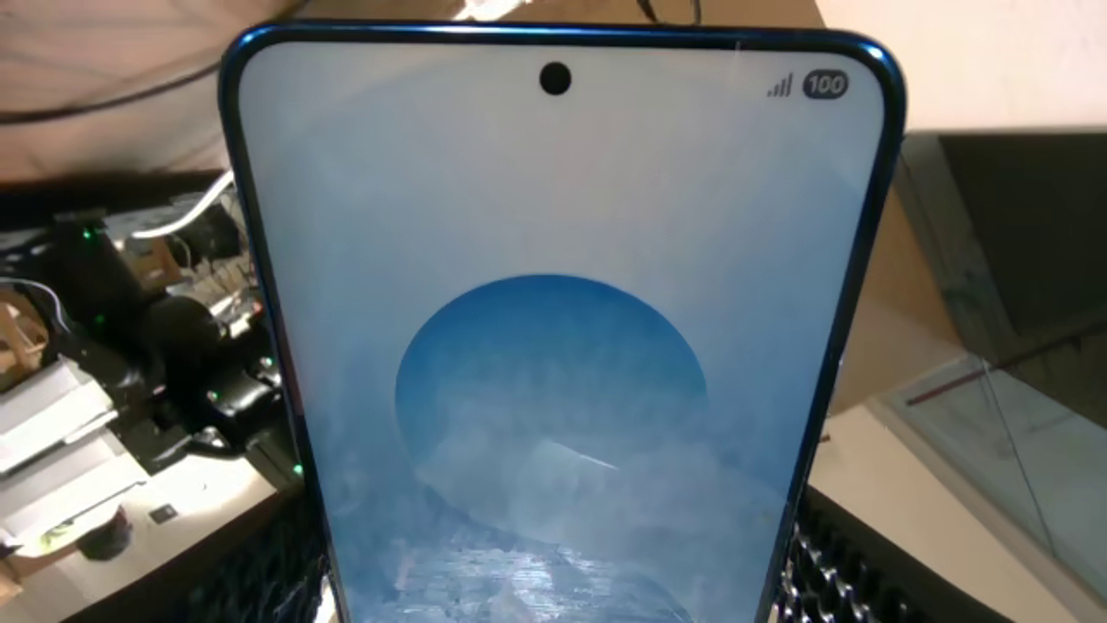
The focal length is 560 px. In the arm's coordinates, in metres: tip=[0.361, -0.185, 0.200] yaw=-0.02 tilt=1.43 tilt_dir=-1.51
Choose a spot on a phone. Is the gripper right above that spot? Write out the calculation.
Phone: pixel (563, 206)
Spot straight below the gripper: (553, 510)
Error right in the image ≈ 0.028 m
Error up in the image ≈ 0.013 m
Image right, in the arm's axes = (cos(yaw), sin(yaw)) = (cos(-0.02), sin(-0.02)) = (1.000, -0.020)
Image up, in the arm's axes = (-sin(yaw), cos(yaw)) = (0.020, 1.000)
Move = error right * image right + error up * image up = 0.028 * (1.000, -0.020) + 0.013 * (0.020, 1.000) = (0.028, 0.012) m
Goal = tip + move = (0.361, -0.185) + (0.028, 0.012) = (0.389, -0.173) m
Length of the move = sqrt(0.028^2 + 0.012^2) = 0.030 m
Lined up (within 0.02 m)? 0.030 >= 0.02, so no
